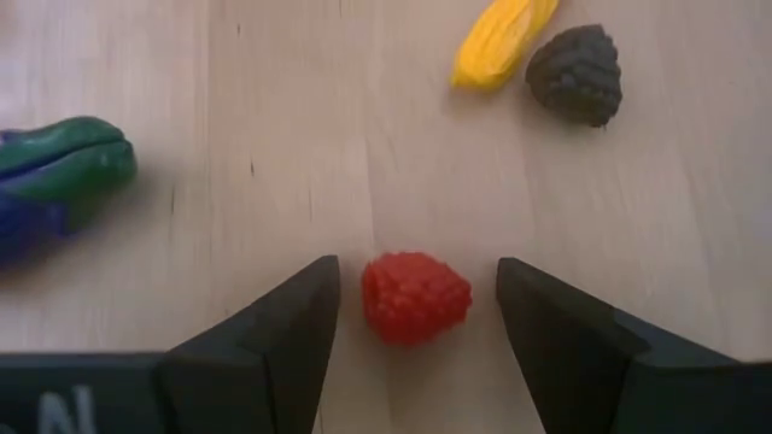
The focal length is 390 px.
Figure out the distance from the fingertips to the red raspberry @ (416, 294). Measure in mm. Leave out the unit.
16
